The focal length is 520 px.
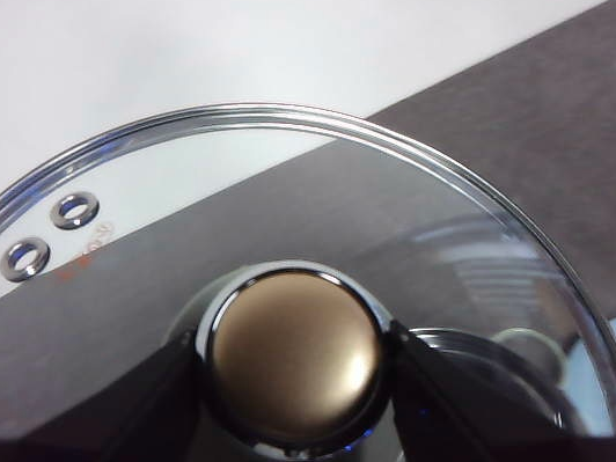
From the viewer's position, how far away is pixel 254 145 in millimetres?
699

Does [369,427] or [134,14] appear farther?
[134,14]

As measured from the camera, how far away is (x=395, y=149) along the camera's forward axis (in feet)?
0.641

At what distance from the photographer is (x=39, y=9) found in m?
0.604

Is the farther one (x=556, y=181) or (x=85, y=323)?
(x=556, y=181)

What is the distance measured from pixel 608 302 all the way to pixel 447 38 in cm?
47.9

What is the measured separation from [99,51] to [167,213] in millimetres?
221

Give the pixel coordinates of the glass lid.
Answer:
(148, 221)

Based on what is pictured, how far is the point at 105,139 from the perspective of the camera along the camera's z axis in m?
0.188

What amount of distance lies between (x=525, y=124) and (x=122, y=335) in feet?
2.144

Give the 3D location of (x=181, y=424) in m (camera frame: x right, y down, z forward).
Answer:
(-0.026, 0.040, 0.108)

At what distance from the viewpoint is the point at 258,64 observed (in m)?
0.739

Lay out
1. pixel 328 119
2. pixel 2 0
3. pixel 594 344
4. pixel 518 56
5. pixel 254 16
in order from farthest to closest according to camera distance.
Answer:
pixel 518 56 → pixel 254 16 → pixel 2 0 → pixel 328 119 → pixel 594 344

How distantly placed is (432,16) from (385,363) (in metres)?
0.809

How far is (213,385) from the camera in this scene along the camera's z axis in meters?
0.108

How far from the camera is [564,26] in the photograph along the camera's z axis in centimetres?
94.9

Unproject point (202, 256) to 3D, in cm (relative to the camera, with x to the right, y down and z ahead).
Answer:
(-14.0, 3.4, 68.9)

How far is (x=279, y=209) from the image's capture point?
70.7cm
